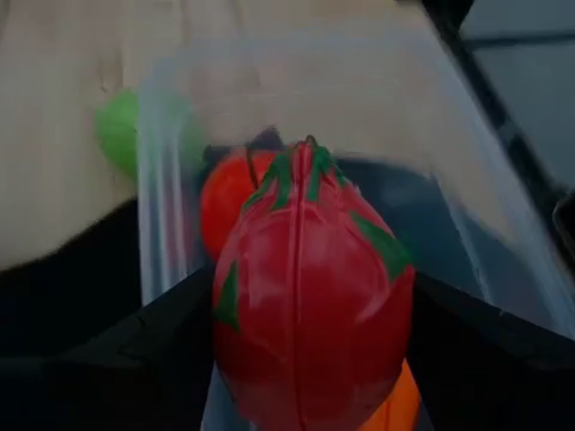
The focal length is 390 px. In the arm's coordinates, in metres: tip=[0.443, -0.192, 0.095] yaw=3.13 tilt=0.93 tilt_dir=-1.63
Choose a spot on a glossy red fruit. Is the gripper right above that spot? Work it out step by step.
Glossy red fruit: at (313, 287)
Going straight down, the gripper lands at: (307, 286)
Offset right in the picture ≈ -0.005 m
Offset up in the picture ≈ -0.016 m
Picture right, in the arm's axes = (cos(yaw), sin(yaw)) = (cos(3.13), sin(3.13)) = (-1.000, 0.012)
Picture up, in the arm's axes = (-sin(yaw), cos(yaw)) = (-0.012, -1.000)
Move = offset right * picture right + offset up * picture up = -0.005 * (-1.000, 0.012) + (-0.016) * (-0.012, -1.000) = (0.005, 0.016) m
Target = tip + move = (0.443, -0.192) + (0.005, 0.016) = (0.448, -0.176) m
Length of the move = sqrt(0.005^2 + 0.016^2) = 0.017 m
Lined up (within 0.02 m)? 0.017 < 0.02, so yes
